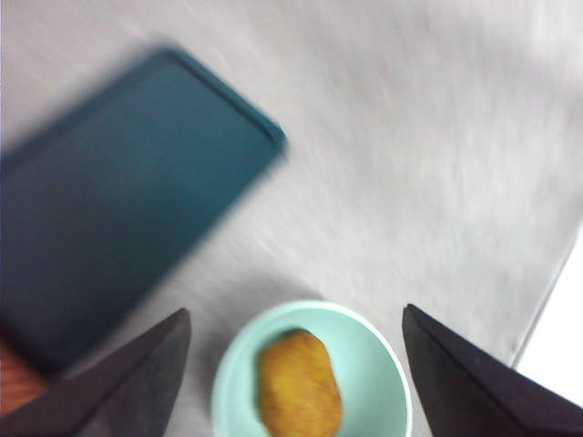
In which lateral direction, left or right, does the pale green bowl located at [371, 380] sit relative to the gripper? Answer: Right.
my fingertips and the brown-yellow oval fruit located at [301, 402]: how far apart? Answer: 16.0 centimetres.
In the approach direction, what's the distance between the fingertips and the pale green bowl located at [371, 380]? Answer: 12.9 centimetres.
Would the jaws have to travel up or down in the wrist-cam image to be aimed directly at the pale green bowl located at [371, 380]? Answer: Down.
